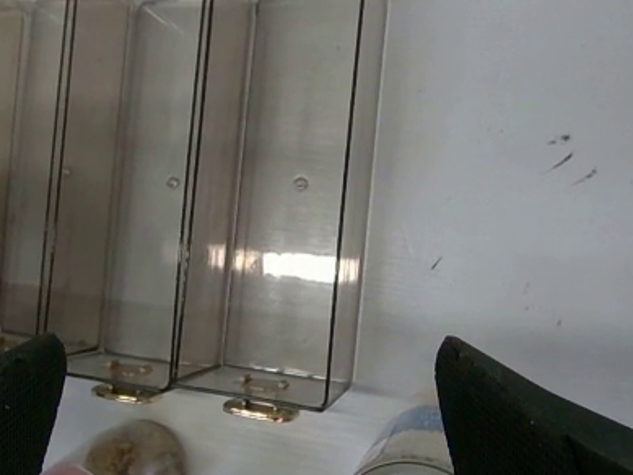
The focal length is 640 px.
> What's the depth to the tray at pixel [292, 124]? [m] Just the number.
0.366
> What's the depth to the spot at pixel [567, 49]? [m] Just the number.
0.332
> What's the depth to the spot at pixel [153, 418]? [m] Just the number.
0.377
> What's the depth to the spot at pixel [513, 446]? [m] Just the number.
0.100
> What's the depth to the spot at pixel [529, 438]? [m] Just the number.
0.094
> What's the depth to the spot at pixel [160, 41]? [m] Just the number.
0.390
